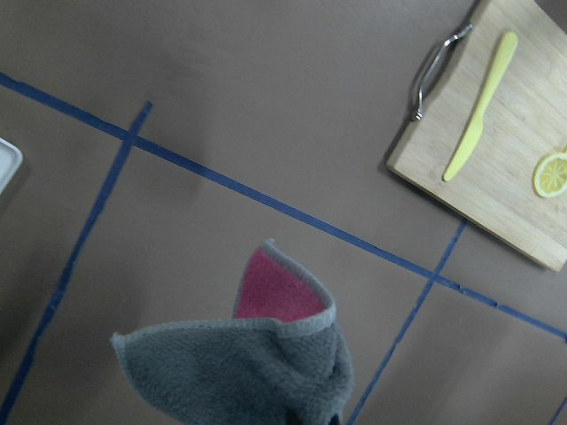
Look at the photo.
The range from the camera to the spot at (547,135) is 508 millimeters.
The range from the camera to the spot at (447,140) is 465 millimeters.
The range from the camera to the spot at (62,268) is 392 millimeters.
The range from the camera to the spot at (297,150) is 432 millimeters.
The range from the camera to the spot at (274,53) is 399 millimeters.
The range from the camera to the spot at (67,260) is 391 millimeters.
